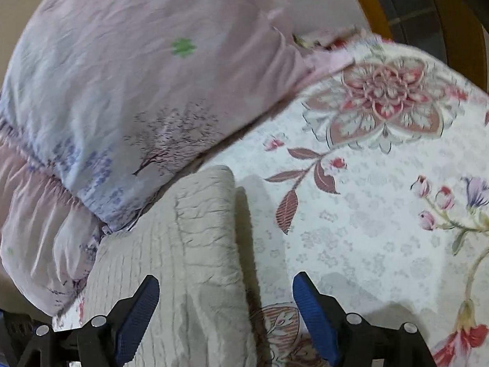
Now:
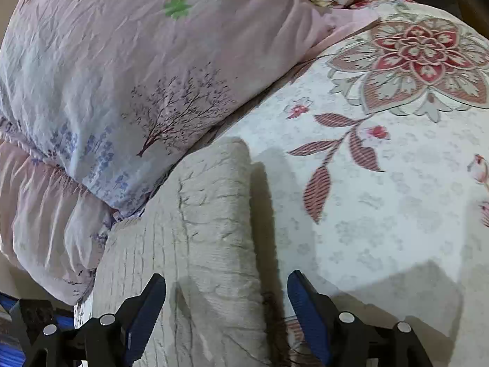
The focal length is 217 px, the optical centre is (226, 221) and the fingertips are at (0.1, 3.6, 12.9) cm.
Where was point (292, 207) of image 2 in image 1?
[267, 222]
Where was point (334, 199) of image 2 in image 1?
[299, 215]
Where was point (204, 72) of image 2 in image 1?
[199, 107]
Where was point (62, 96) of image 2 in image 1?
[71, 110]
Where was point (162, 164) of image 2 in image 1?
[154, 184]
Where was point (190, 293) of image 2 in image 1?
[184, 286]
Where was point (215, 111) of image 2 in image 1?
[205, 141]
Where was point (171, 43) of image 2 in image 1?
[175, 78]
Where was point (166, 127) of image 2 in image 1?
[161, 152]
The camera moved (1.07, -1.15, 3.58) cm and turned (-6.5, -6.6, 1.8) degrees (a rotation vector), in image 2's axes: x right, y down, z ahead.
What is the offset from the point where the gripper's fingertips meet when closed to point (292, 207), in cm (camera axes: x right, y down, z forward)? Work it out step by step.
Match in image 1: (267, 222)
Lens distortion: small
Corrected for the turn = (267, 222) rotated by (6.5, 6.6, -1.8) degrees = (294, 195)
Parallax in y = 195 - 207 = -12 px
Pixels from centre = 195 - 221 = -26 px
Depth = (focal length * move down - pixels from centre * move ahead) / parallax = (217 * (-1.15) - (-26) * 3.58) / (-12) = (-249.55 - (-93.08)) / (-12) = -156.47 / (-12) = 13.0 cm
Right of the camera ~ 4.2 cm
Down from the camera ~ -0.8 cm
From the fingertips = (right, down, depth) - fingertips = (4.2, -0.8, 13.0) - (0.1, 3.6, 12.9) = (4.1, -4.4, 0.1) cm
Between the fingers? no
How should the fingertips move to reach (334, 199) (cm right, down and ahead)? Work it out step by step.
Match in image 1: (299, 215)
Lens distortion: too large to triangulate
Depth ~ 11.9 cm
Right of the camera ~ 6.5 cm
Down from the camera ~ -1.3 cm
From the fingertips = (right, down, depth) - fingertips = (6.5, -1.3, 11.9) - (0.1, 3.6, 12.9) = (6.4, -4.9, -1.0) cm
Between the fingers? no
